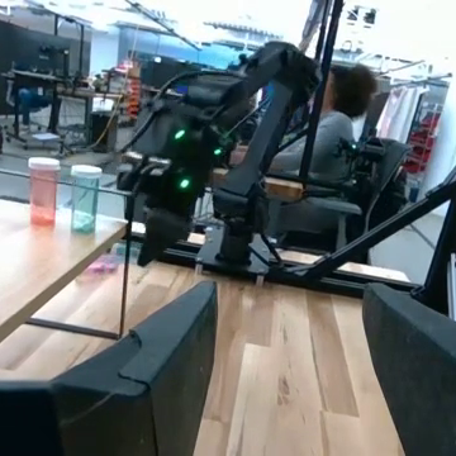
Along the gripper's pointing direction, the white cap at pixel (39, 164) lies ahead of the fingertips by 0.284 m.
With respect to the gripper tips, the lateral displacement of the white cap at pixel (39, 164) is 0.219 m to the left.
